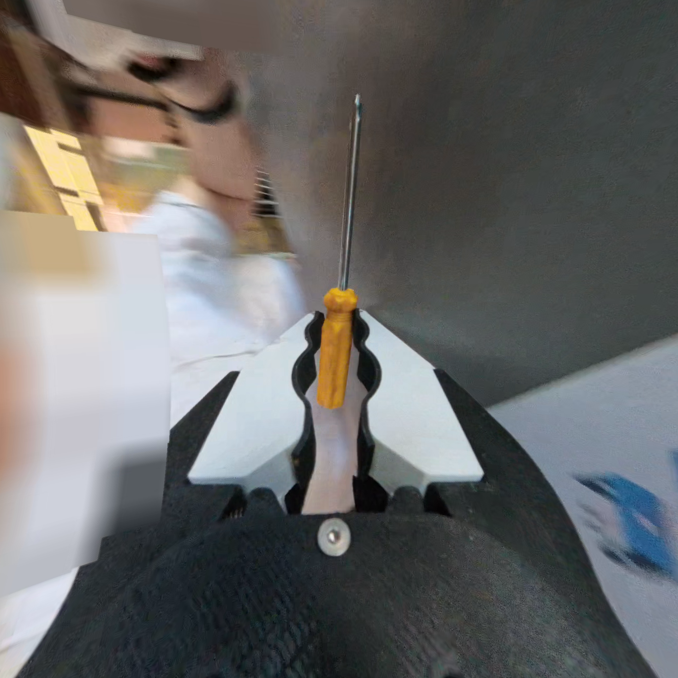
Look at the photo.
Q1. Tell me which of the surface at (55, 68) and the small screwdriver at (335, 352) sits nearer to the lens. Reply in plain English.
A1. Between the small screwdriver at (335, 352) and the surface at (55, 68), the nearer to the camera turns out to be the small screwdriver at (335, 352).

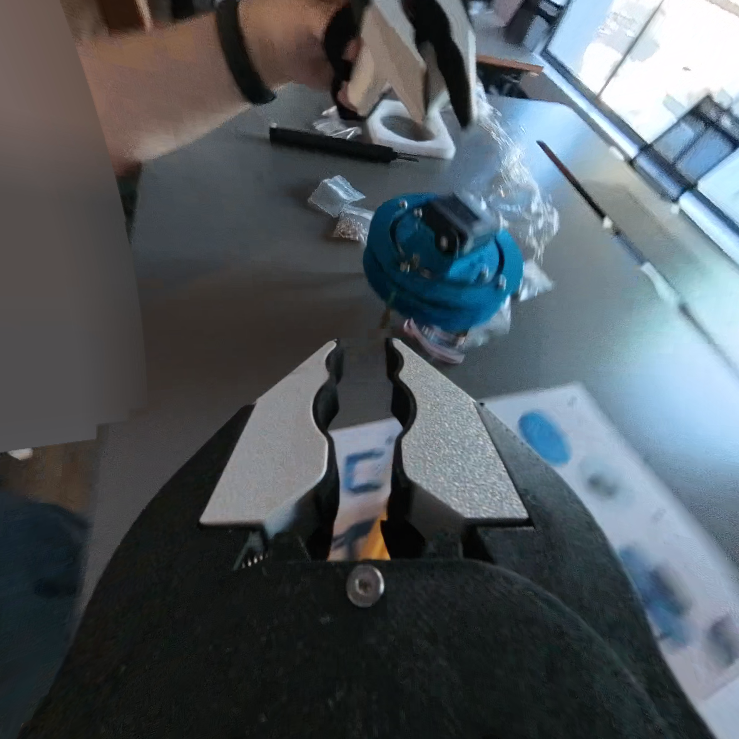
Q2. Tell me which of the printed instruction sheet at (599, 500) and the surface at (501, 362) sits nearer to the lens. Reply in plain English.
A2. Between the surface at (501, 362) and the printed instruction sheet at (599, 500), the nearer to the camera turns out to be the printed instruction sheet at (599, 500).

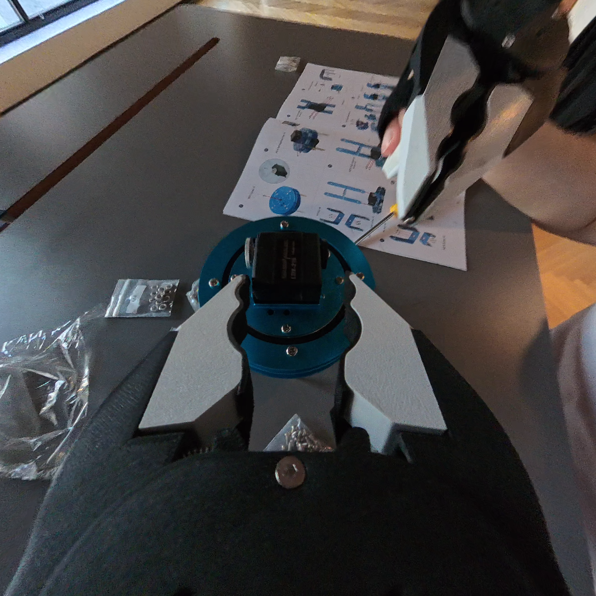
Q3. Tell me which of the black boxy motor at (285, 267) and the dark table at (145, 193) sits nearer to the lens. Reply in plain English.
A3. Between the dark table at (145, 193) and the black boxy motor at (285, 267), the nearer to the camera turns out to be the black boxy motor.

